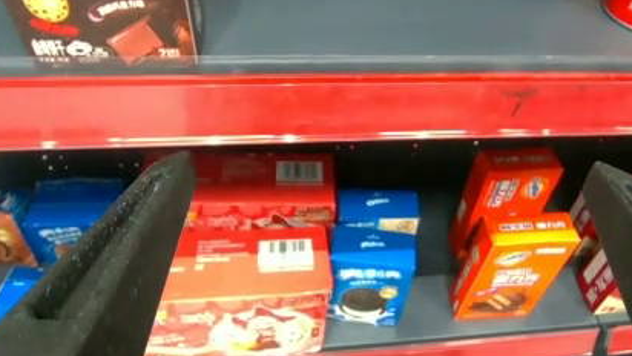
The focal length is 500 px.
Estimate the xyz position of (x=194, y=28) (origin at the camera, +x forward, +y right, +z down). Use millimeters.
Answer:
(281, -65, -80)

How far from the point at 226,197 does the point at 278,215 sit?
0.200ft

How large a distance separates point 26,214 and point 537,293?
62.7 cm

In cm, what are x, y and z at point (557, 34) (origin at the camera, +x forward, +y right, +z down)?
(33.6, 16.4, -9.7)

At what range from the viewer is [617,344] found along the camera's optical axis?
0.65 metres

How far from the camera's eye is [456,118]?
0.990 ft

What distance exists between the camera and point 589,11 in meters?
0.36

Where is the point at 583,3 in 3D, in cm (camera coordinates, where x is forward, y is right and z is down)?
(36.7, 19.9, -12.9)

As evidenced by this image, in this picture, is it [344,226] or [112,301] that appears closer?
[112,301]

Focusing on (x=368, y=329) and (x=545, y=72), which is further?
(x=368, y=329)

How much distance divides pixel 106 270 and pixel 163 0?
0.684 feet

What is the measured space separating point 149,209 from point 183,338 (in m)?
0.47

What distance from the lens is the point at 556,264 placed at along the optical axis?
1.835 ft

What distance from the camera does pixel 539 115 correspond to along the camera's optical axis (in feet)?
1.00

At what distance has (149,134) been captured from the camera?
0.30 m

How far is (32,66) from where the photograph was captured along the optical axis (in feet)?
0.93

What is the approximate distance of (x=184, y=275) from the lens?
501mm

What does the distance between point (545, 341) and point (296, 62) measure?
53.5 cm

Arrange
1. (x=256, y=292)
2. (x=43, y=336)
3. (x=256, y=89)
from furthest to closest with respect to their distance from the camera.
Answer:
(x=256, y=292), (x=256, y=89), (x=43, y=336)

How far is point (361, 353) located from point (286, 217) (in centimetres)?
19.3

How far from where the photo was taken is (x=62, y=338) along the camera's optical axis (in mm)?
78

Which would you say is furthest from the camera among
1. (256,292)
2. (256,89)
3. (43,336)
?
(256,292)

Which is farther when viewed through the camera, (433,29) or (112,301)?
(433,29)
